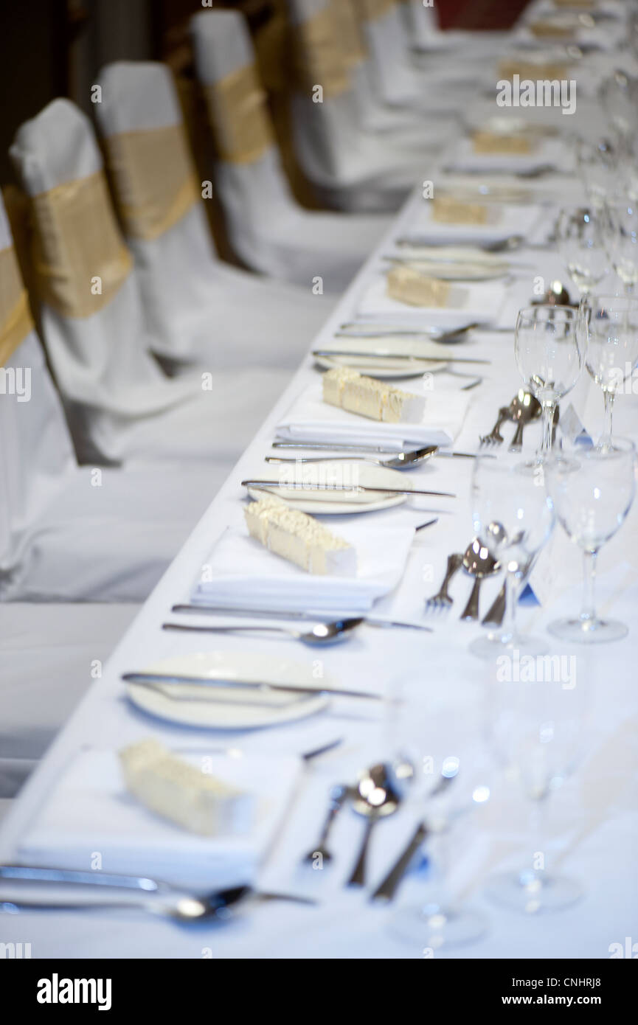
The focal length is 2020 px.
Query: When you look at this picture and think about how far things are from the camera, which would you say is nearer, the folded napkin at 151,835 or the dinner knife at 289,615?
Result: The folded napkin
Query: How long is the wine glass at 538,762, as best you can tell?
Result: About 19 centimetres
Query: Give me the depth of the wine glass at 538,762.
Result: About 145 centimetres
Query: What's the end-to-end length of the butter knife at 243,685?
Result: About 22 centimetres
